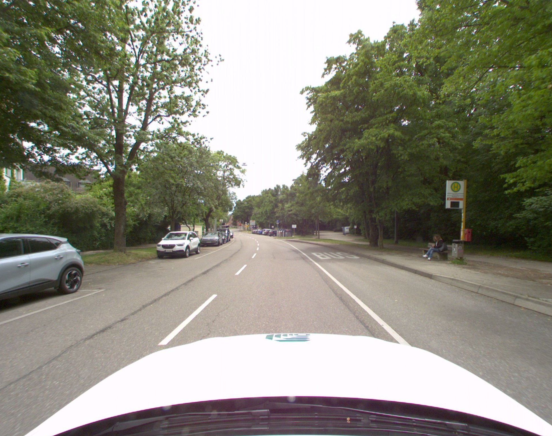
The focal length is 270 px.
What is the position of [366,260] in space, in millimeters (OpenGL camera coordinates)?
(4565, -2089, -13553)

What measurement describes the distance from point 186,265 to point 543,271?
45.2 feet

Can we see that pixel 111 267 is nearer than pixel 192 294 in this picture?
No

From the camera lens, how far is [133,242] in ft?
80.2

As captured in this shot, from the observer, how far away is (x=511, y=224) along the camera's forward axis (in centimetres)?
1545

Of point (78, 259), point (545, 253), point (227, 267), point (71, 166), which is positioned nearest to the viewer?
point (78, 259)

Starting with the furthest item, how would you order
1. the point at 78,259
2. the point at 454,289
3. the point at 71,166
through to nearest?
the point at 71,166
the point at 78,259
the point at 454,289

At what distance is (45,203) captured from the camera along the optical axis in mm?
15418

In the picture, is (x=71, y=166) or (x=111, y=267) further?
(x=111, y=267)

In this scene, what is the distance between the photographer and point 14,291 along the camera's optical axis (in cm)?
572

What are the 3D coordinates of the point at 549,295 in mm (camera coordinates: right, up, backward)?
(5399, -1508, -5200)

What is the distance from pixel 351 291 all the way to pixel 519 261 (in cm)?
1045

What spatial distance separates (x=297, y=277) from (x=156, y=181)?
1530 centimetres

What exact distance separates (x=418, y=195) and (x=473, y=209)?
4.84 meters

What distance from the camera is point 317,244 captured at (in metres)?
27.2

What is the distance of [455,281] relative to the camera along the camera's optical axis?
7.15m

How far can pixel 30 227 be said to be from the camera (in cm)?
1392

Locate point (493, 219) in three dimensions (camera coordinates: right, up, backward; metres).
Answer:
(13.71, -0.09, -16.90)

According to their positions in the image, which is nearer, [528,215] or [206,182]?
[528,215]

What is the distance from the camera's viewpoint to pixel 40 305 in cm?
601

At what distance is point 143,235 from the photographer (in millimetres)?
25885

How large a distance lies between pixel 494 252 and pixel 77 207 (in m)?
25.0

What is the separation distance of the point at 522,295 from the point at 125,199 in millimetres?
16717
